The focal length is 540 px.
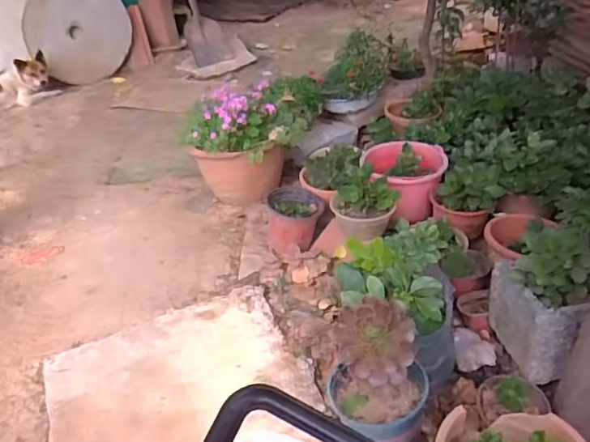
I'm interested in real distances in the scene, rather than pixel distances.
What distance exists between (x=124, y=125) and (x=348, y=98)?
107.9cm

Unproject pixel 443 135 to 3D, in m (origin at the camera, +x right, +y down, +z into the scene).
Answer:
(0.488, -0.280, 1.769)

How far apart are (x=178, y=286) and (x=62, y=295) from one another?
0.317m

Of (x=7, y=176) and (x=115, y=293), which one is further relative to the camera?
(x=7, y=176)

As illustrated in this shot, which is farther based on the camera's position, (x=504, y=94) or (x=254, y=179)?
(x=504, y=94)

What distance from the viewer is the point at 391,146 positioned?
168.9 centimetres

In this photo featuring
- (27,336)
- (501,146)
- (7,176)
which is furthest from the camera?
(7,176)

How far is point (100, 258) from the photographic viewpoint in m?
1.570

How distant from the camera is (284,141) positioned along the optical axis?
5.445ft

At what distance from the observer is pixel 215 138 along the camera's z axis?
5.651 ft

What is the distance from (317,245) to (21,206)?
1.149 metres

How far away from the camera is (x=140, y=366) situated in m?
1.227

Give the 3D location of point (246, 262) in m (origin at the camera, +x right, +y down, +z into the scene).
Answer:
(-0.136, 0.117, 1.516)

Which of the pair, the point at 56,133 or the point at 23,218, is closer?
the point at 23,218

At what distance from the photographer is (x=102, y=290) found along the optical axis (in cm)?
143.9

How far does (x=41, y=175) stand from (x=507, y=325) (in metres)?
1.848

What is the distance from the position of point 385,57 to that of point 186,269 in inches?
65.44

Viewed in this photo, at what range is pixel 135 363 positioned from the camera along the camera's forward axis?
1.231 meters

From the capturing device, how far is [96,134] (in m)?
2.417

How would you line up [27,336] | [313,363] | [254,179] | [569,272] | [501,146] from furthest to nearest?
[254,179] > [501,146] > [27,336] > [313,363] > [569,272]

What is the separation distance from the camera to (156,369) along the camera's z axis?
1220 mm

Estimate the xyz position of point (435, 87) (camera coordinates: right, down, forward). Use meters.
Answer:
(0.543, -0.518, 2.082)

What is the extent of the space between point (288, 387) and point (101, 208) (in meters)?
1.083
